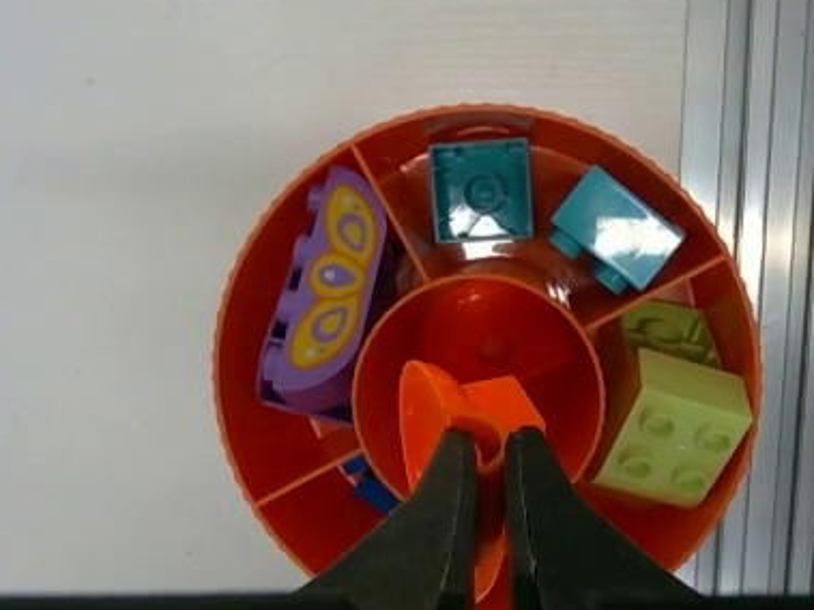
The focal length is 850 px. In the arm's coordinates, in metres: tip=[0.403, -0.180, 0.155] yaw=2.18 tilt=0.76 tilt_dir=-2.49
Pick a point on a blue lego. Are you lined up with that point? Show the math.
Blue lego: at (604, 220)
Spot straight below the gripper: (517, 335)
Error right in the image ≈ 0.024 m
Error up in the image ≈ 0.040 m
Image right, in the arm's axes = (cos(yaw), sin(yaw)) = (cos(2.18), sin(2.18)) = (-0.572, 0.820)
Image up, in the arm's axes = (-sin(yaw), cos(yaw)) = (-0.820, -0.572)
Move = error right · image right + error up · image up = 0.024 · (-0.572, 0.820) + 0.040 · (-0.820, -0.572) = (-0.047, -0.003) m
Target = tip + move = (0.403, -0.180) + (-0.047, -0.003) = (0.356, -0.183) m
Length of the move = √((-0.047)² + (-0.003)²) = 0.047 m
Lined up (within 0.02 m)? 0.047 ≥ 0.02, so no
